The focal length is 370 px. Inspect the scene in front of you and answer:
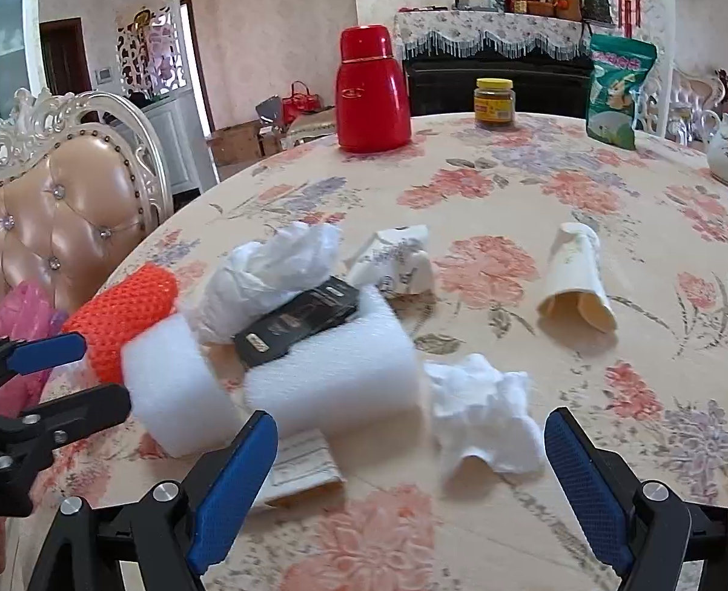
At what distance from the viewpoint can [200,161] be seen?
3005 mm

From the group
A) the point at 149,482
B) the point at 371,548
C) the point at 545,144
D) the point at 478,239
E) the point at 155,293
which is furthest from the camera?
the point at 545,144

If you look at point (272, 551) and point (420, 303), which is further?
point (420, 303)

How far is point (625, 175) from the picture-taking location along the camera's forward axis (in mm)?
468

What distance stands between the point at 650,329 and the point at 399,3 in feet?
9.086

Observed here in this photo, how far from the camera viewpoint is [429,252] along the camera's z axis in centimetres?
34.5

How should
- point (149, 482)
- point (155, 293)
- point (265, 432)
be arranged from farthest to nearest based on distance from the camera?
point (155, 293)
point (149, 482)
point (265, 432)

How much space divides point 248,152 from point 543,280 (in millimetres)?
4081

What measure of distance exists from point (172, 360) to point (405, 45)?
94.98 inches

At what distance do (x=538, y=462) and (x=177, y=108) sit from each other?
11.059 ft

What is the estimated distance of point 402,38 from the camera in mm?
1930

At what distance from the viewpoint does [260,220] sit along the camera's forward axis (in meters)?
0.466

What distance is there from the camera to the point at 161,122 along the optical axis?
2.594 meters

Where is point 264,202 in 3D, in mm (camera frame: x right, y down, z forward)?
(-146, -134, 517)

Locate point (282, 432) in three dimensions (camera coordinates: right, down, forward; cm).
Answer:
(-4.3, 7.0, 18.1)

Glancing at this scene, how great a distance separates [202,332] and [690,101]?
3618 mm

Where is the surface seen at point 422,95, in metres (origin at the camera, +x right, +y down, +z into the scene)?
(0.322, -1.233, 2.039)

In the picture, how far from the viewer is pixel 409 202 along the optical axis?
441 millimetres

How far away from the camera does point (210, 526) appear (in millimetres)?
68

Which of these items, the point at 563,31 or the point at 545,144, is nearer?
the point at 545,144

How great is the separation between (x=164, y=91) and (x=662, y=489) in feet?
12.330

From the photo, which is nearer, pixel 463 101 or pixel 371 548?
pixel 371 548

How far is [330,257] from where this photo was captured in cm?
21.4
